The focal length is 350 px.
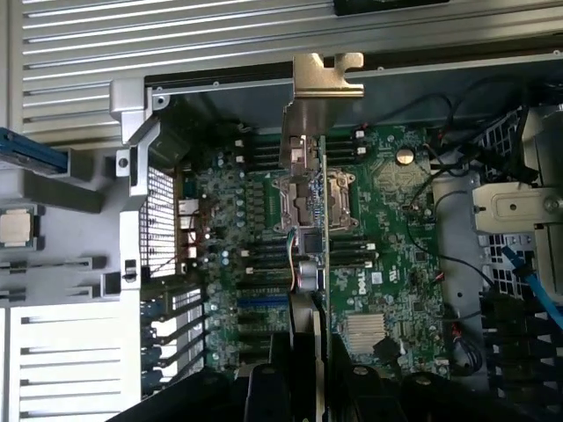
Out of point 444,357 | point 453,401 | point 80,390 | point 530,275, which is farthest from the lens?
point 80,390

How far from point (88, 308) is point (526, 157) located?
544 millimetres

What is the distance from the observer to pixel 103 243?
456 millimetres

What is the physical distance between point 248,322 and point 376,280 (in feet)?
0.53

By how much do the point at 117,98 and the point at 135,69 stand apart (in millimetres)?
222

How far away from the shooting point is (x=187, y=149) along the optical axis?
0.39 m

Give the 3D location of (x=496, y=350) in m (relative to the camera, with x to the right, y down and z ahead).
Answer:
(0.208, 0.131, 0.331)

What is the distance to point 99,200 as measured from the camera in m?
0.46

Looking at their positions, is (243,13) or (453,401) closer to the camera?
(453,401)

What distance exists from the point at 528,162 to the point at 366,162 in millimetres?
165

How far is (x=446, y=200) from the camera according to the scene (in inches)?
16.65

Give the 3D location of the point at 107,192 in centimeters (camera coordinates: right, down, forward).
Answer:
(-23.2, -3.1, 46.2)

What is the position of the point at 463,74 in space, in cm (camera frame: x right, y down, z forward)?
(15.5, -11.9, 29.0)

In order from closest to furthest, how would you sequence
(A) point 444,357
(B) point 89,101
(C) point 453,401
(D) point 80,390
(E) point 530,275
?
(C) point 453,401 → (E) point 530,275 → (A) point 444,357 → (D) point 80,390 → (B) point 89,101

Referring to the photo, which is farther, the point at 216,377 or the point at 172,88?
the point at 172,88

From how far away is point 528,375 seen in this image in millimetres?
318

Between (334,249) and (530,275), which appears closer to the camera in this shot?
(530,275)

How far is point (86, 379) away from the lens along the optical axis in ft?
1.49

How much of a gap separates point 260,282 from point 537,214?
0.972ft

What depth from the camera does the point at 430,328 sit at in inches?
15.70

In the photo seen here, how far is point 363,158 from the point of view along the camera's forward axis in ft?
1.38

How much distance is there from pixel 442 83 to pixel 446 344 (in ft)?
0.94

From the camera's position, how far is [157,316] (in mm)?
316
